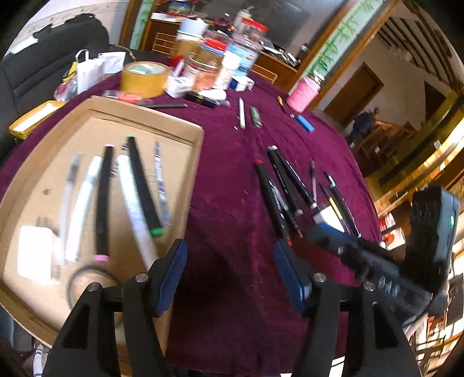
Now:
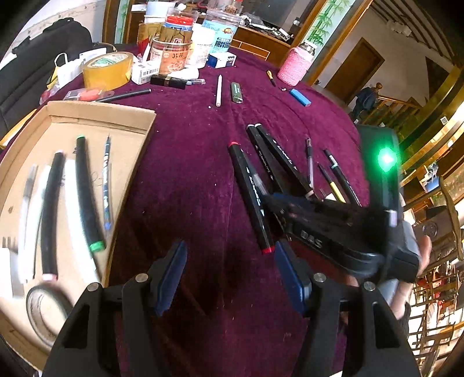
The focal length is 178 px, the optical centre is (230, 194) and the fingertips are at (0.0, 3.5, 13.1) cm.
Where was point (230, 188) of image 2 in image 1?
[257, 197]
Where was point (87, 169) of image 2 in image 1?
[141, 166]
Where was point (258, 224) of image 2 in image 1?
[279, 225]
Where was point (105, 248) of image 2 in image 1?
[164, 234]
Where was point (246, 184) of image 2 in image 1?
[270, 194]
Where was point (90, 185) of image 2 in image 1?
[144, 180]
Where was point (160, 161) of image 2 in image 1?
[200, 169]
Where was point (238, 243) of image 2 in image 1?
[264, 240]
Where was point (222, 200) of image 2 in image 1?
[251, 205]
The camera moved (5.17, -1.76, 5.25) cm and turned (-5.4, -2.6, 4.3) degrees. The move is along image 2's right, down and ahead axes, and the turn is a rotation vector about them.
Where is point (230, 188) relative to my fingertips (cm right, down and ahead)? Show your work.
In image 1: (257, 197)
Lens distortion: small
Without the rotation = (257, 197) rotated by (5.4, 2.6, -4.3) degrees = (265, 178)
Parallax in x = 265 - 230 = 35 px
Pixels from centre = 265 - 230 = 35 px
Depth = (focal length * move right - pixels from centre * move ahead) / parallax = (178 * 5.17 - 35 * 5.25) / 35 = (920.26 - 183.75) / 35 = 736.51 / 35 = 21.0 cm
Right of the camera = (x - centre x) * depth / focal length = (230 - 230) * 21.0 / 178 = 0.0 cm
Down from the camera = (y - centre y) * depth / focal length = (188 - 194) * 21.0 / 178 = -0.7 cm
From the fingertips = (right, down, depth) - fingertips = (0.0, -0.7, 21.0) - (0.0, 3.5, 13.1) = (0.0, -4.2, 7.9) cm
Between the fingers? no
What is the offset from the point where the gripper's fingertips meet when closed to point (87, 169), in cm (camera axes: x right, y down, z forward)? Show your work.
In image 1: (141, 166)
Lens distortion: too large to triangulate
Depth by eye ~ 14.5 cm
Right of the camera ~ -15.4 cm
Down from the camera ~ -2.7 cm
From the fingertips = (right, down, depth) - fingertips = (-15.4, -2.7, 14.5) - (0.0, 3.5, 13.1) = (-15.4, -6.2, 1.4) cm
Between the fingers? no
